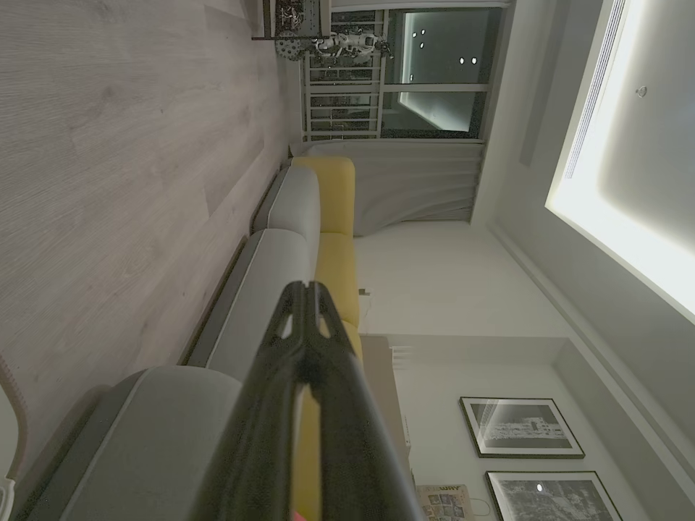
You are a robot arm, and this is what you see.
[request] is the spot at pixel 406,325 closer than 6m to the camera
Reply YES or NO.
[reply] YES
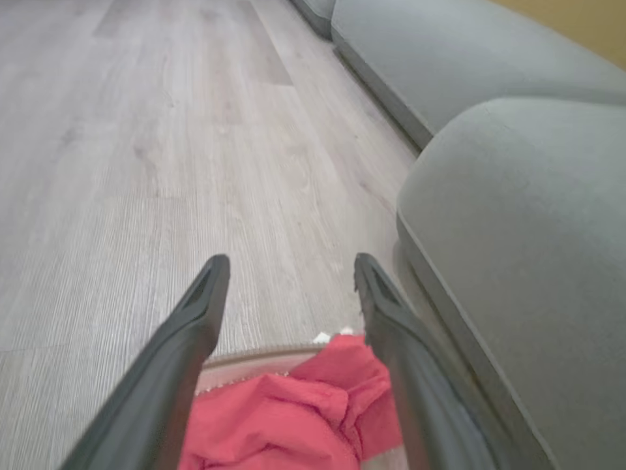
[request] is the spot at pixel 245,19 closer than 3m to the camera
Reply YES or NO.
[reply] YES
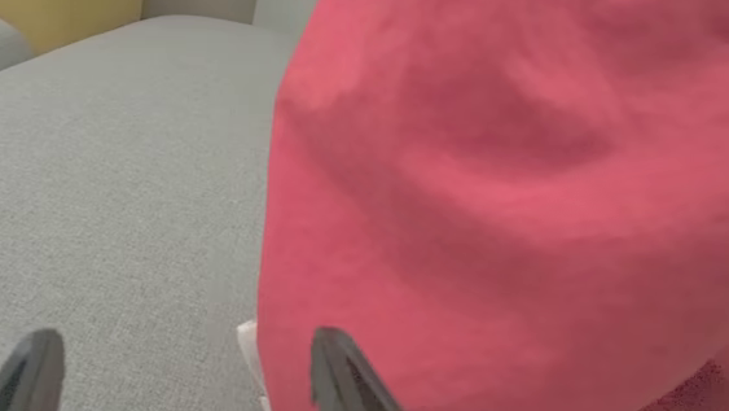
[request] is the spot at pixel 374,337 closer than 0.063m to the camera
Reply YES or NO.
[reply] NO
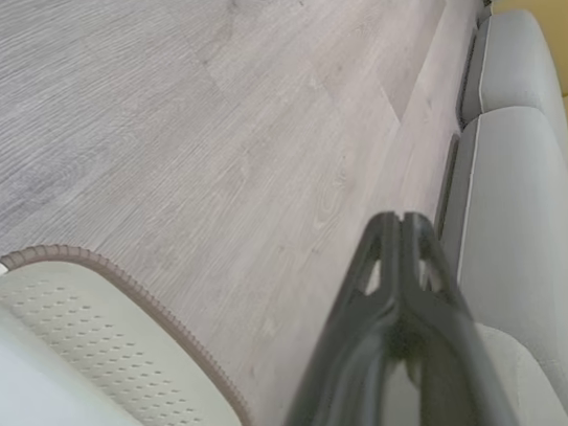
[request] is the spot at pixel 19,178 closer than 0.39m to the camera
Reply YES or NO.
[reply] NO
